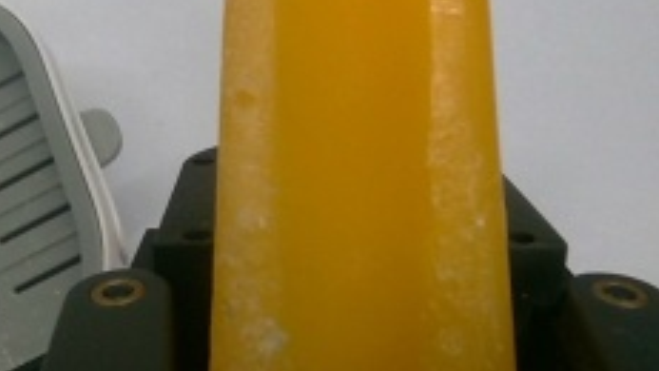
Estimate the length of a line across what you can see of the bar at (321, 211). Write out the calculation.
Real size ≈ 3.4 cm
Edges: (218, 211), (503, 211)
Apparent size = 503 - 218 = 285 px
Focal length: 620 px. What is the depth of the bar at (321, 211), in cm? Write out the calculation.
Depth = focal length × real size / apparent size = 620 × 3.4 / 285 = 7.4 cm
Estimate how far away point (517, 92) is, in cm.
25.3
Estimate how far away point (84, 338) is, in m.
0.070
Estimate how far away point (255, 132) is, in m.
0.076
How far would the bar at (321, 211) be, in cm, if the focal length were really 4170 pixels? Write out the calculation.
Depth = focal length × real size / apparent size = 4170 × 3.4 / 285 = 49.7 cm
